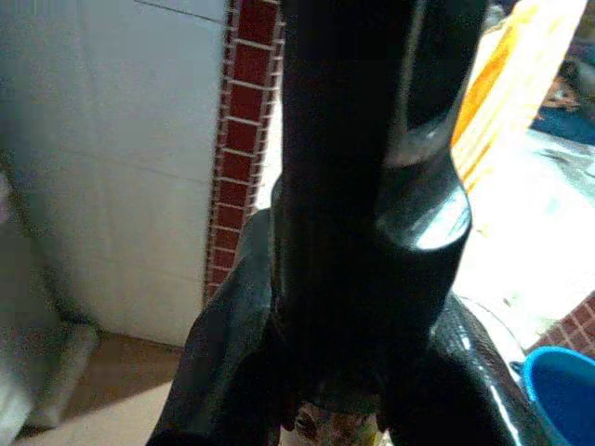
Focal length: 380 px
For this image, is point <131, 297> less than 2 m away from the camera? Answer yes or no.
Yes
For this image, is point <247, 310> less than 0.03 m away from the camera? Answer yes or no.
No
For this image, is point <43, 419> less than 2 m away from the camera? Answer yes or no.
Yes
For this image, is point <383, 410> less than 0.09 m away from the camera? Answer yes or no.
Yes
